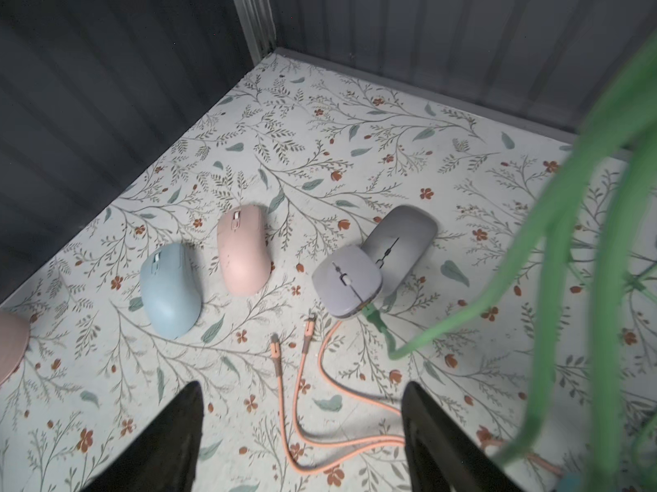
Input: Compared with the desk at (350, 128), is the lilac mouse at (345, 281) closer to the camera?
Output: yes
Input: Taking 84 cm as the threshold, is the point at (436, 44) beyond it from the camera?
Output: no
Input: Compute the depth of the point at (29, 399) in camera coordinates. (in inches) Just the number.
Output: 11.3
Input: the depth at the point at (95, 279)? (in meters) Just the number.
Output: 0.348
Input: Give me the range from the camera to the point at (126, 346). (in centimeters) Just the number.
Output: 30.4
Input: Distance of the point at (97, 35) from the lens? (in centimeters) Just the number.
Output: 34.9
